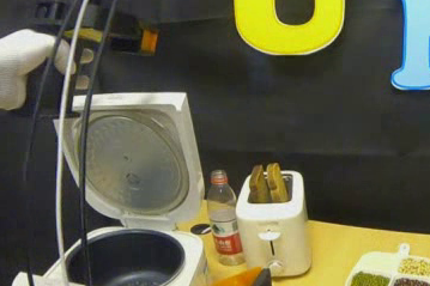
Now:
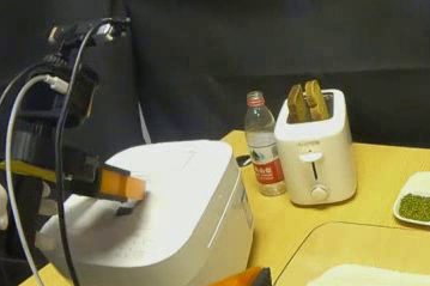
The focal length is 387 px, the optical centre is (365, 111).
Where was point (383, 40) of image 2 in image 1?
[343, 124]
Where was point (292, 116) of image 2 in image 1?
[253, 196]
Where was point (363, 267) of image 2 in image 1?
out of view
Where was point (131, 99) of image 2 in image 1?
hidden
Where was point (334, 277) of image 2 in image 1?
out of view
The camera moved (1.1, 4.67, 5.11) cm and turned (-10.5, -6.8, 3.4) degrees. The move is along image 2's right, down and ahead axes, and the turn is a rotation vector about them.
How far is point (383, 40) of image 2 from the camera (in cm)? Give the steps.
In image 1: (343, 124)
Lens distortion: too large to triangulate
Depth by eye ≈ 83.2 cm
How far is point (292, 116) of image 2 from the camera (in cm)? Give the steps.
In image 1: (253, 196)
Lens distortion: too large to triangulate
Depth by eye ≈ 66.1 cm
